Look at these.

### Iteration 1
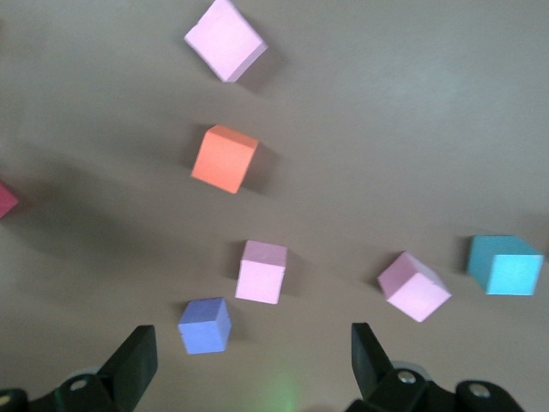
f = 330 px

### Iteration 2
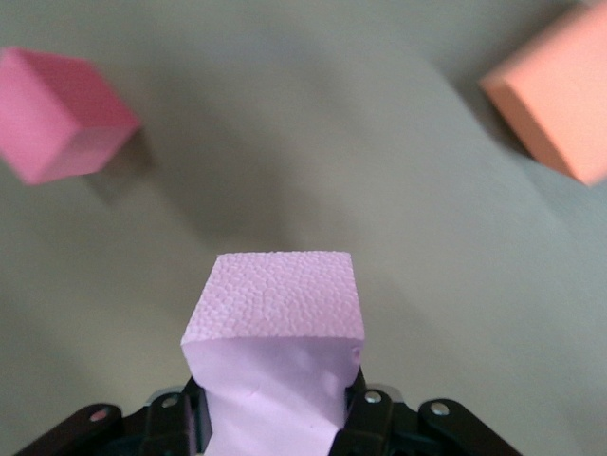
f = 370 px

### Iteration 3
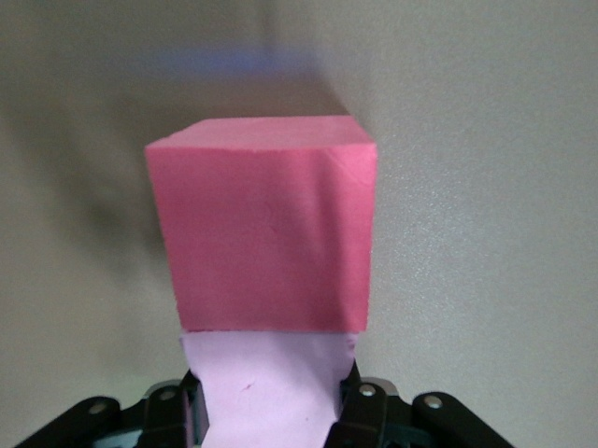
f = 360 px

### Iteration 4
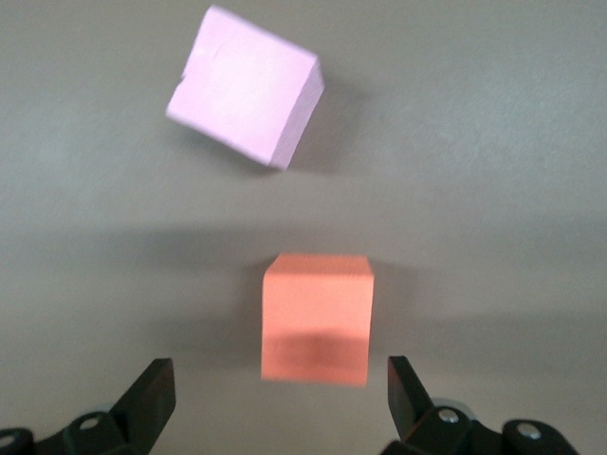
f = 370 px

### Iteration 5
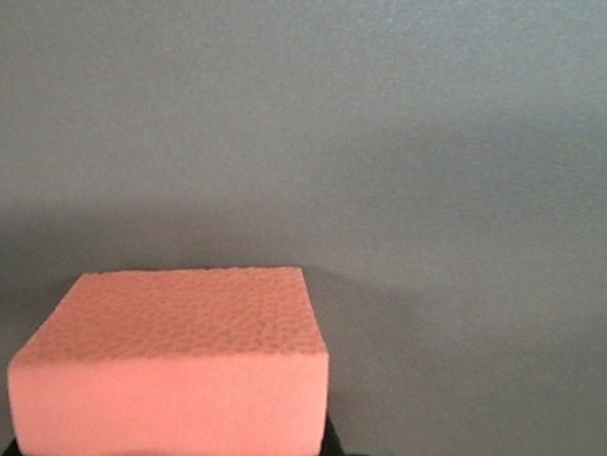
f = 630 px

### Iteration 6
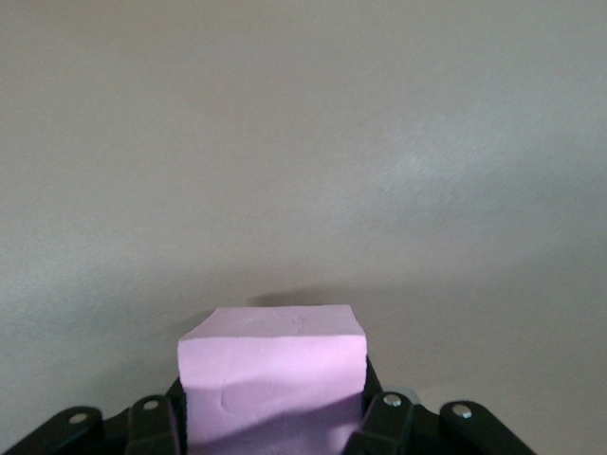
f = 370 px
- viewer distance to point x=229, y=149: 19.9 centimetres
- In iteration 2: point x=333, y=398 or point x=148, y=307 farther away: Point x=148, y=307
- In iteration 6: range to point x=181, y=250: 19.6 centimetres
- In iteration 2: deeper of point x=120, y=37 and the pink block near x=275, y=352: Point x=120, y=37
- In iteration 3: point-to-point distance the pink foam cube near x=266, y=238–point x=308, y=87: 7.5 centimetres
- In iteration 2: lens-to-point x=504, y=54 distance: 20.7 centimetres
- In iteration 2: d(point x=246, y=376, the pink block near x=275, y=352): 1.4 centimetres
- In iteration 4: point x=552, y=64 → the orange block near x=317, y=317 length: 21.4 centimetres
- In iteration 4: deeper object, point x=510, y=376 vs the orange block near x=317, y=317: Point x=510, y=376
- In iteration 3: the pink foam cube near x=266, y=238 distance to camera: 9.6 centimetres
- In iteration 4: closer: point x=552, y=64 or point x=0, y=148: Point x=552, y=64
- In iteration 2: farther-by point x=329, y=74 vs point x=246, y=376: 11.0 centimetres
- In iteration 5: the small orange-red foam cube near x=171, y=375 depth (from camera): 11.9 centimetres
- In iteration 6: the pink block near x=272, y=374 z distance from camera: 11.7 centimetres
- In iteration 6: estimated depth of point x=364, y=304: 20.0 centimetres
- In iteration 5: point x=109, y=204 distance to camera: 17.1 centimetres
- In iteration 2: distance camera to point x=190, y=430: 9.6 centimetres
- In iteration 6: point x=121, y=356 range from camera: 19.3 centimetres
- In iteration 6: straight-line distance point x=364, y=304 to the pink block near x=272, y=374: 9.4 centimetres
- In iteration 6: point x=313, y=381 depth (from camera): 11.7 centimetres
